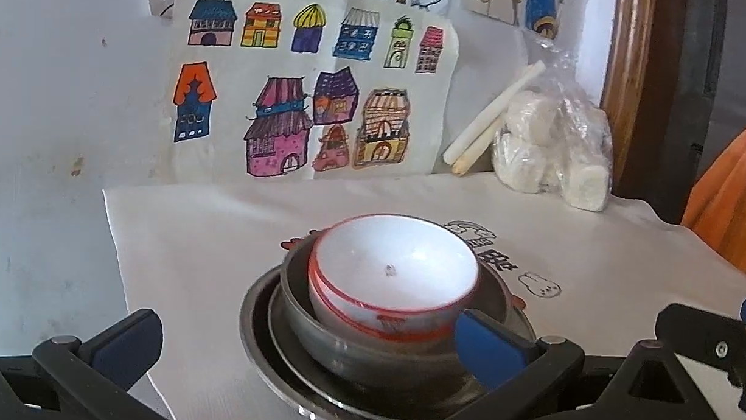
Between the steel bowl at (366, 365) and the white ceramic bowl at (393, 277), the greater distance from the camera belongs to the white ceramic bowl.
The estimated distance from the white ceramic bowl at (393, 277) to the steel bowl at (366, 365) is 2.1 inches.
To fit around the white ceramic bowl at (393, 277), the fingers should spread 3.2 inches.
